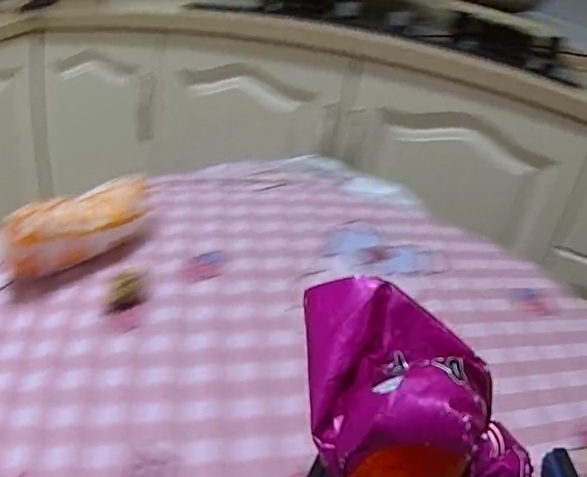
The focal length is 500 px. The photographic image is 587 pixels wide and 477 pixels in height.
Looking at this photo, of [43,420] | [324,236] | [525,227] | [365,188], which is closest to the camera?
[43,420]

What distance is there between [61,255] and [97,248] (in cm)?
2.7

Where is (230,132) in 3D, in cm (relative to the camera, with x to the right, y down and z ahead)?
(-12.5, -20.2, 94.5)

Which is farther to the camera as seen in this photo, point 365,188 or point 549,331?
point 365,188

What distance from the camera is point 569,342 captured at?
0.293 meters

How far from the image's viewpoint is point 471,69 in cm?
70.8

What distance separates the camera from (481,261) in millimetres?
370

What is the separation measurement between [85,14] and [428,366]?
1.137m

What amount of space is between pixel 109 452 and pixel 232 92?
2.573 feet

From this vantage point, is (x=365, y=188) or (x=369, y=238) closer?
(x=369, y=238)

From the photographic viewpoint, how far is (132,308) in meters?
0.301

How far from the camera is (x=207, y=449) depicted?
0.218 metres

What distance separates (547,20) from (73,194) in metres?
1.253

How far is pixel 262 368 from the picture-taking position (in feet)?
0.865

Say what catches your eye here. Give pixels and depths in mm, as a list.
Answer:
- small dark scrap (127,289): 314 mm
- crumpled magenta foil wrapper (401,386): 96 mm
- orange puffy snack packet (73,236): 309 mm

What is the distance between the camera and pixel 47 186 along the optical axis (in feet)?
4.104

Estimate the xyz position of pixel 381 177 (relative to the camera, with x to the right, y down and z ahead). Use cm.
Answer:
(14.7, -10.6, 85.7)

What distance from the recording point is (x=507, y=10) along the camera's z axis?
0.835 meters
